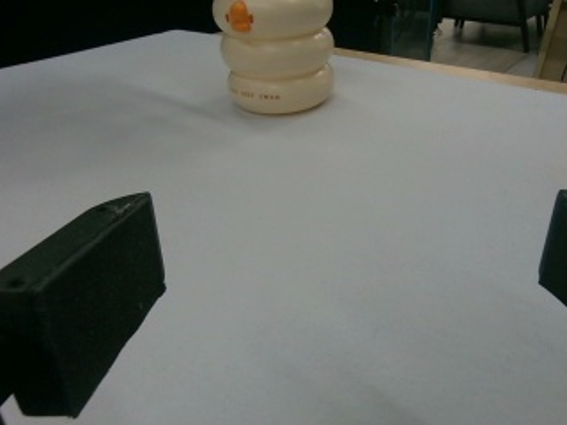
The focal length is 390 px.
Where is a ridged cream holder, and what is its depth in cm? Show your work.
Location: (279, 43)
Endpoints: (224, 56), (328, 56)
Size in the image = 328 − 224 = 104 px
Actual size ≈ 9.0 cm
Distance from the camera = focal length × actual size / size in the image = 390 × 9.0 / 104 = 33.8 cm
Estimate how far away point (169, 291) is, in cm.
18.6
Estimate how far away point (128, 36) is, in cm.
78.7
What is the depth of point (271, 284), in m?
0.186
